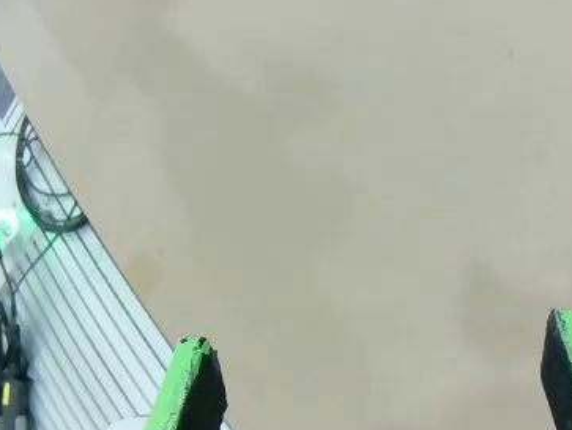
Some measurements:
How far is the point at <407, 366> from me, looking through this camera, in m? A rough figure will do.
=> about 0.44 metres
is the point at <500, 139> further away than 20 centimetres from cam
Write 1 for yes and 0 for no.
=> 1
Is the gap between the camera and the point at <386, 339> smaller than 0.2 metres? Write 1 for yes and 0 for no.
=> 0
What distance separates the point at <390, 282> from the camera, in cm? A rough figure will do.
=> about 45 centimetres
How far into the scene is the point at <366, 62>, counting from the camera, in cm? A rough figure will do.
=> about 48 centimetres
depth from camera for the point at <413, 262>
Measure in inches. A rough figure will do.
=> about 17 inches
